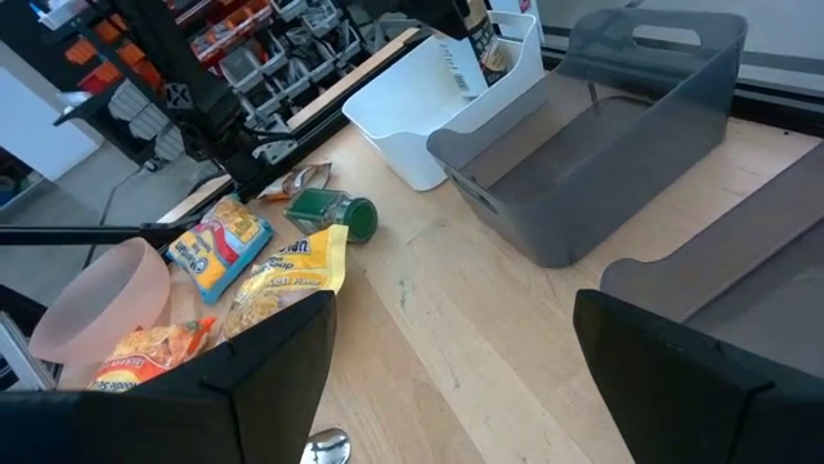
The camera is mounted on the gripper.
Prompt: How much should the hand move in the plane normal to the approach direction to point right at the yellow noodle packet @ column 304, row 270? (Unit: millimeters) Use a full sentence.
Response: To center the yellow noodle packet @ column 304, row 270 on the tool axis, the gripper moves 110 millimeters to the left and 106 millimeters down.

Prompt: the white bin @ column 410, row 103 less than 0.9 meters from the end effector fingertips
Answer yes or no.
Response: Yes

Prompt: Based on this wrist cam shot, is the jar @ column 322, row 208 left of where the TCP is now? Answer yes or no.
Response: Yes

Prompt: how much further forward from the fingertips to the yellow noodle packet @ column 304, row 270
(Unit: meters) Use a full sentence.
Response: Along where the gripper points, the separation between its tips and the yellow noodle packet @ column 304, row 270 is 0.245 meters.

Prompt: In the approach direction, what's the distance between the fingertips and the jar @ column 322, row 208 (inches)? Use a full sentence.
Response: Along the gripper's pointing direction, the jar @ column 322, row 208 lies ahead of the fingertips by 12.3 inches.

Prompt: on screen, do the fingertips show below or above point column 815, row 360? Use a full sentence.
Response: The fingertips appear above point column 815, row 360 in the photo.

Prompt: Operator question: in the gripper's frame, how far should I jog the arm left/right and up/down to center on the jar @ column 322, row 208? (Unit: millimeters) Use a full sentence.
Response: The alignment correction needed for the jar @ column 322, row 208 in the gripper's frame is 105 millimeters to the left and 68 millimeters down.

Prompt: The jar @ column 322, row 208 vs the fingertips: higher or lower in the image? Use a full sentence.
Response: The jar @ column 322, row 208 is higher in the image.

